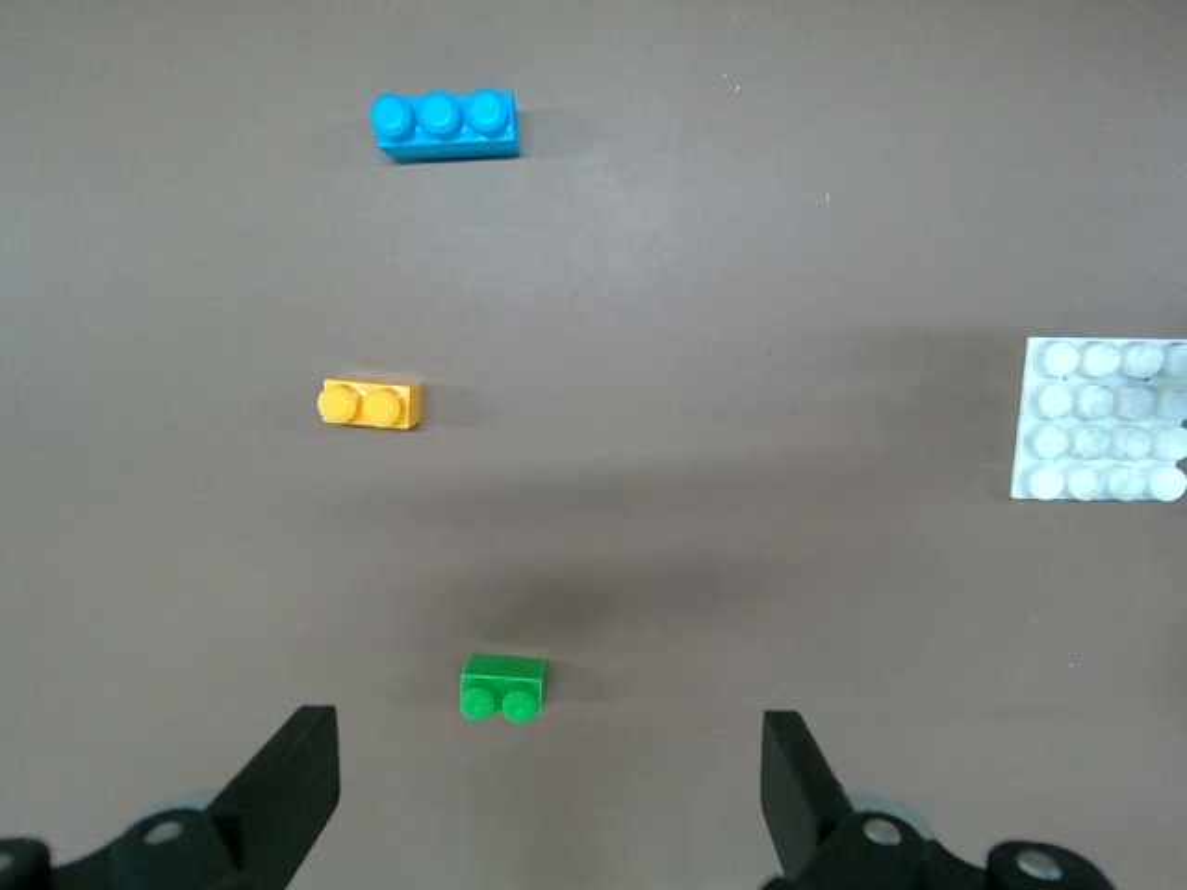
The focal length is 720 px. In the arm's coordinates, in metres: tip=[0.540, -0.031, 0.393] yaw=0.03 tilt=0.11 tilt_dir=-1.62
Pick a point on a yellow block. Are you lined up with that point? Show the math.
Yellow block: pixel (357, 403)
Going straight down, the gripper lands at: (590, 432)
Offset right in the picture ≈ -0.163 m
Offset up in the picture ≈ 0.032 m
Picture right, in the arm's axes = (cos(yaw), sin(yaw)) = (cos(0.03), sin(0.03)) = (1.000, 0.030)
Picture up, in the arm's axes = (-sin(yaw), cos(yaw)) = (-0.030, 1.000)
Move = offset right · picture right + offset up · picture up = -0.163 · (1.000, 0.030) + 0.032 · (-0.030, 1.000) = (-0.164, 0.027) m
New position = tip + move = (0.540, -0.031) + (-0.164, 0.027) = (0.376, -0.004) m
Distance to move = √((-0.164)² + 0.027²) = 0.166 m
Lined up (within 0.02 m)? 0.166 ≥ 0.02, so no
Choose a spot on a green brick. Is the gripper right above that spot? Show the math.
Green brick: pixel (505, 685)
Going straight down, the gripper lands at: (590, 432)
Offset right in the picture ≈ -0.070 m
Offset up in the picture ≈ -0.192 m
Picture right, in the arm's axes = (cos(yaw), sin(yaw)) = (cos(0.03), sin(0.03)) = (1.000, 0.030)
Picture up, in the arm's axes = (-sin(yaw), cos(yaw)) = (-0.030, 1.000)
Move = offset right · picture right + offset up · picture up = -0.070 · (1.000, 0.030) + (-0.192) · (-0.030, 1.000) = (-0.064, -0.194) m
New position = tip + move = (0.540, -0.031) + (-0.064, -0.194) = (0.476, -0.225) m
Distance to move = √((-0.064)² + (-0.194)²) = 0.204 m
Lined up (within 0.02 m)? 0.204 ≥ 0.02, so no
